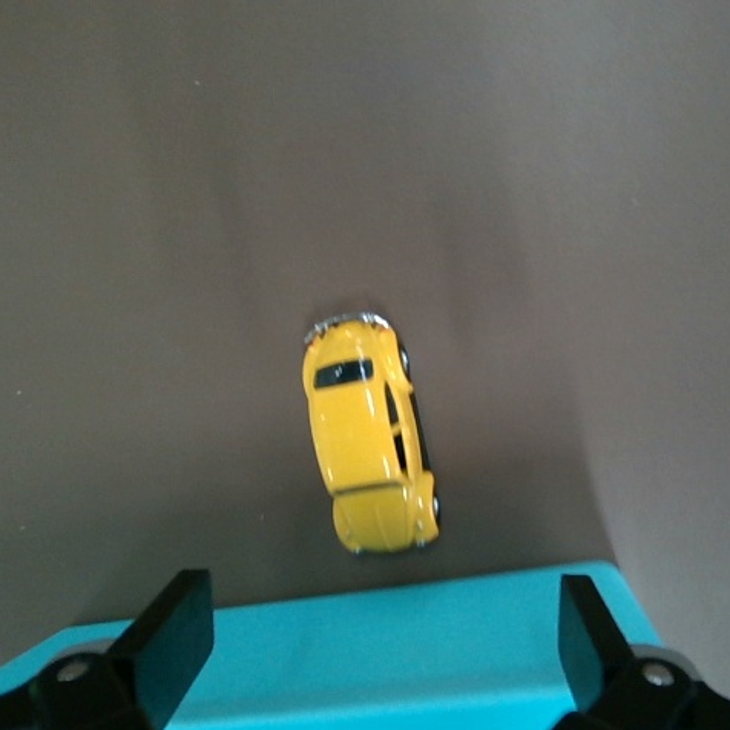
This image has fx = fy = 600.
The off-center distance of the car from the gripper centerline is 1.4 cm left.
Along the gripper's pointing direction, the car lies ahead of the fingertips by 8.6 cm.
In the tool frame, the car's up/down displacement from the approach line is 2.1 cm up.
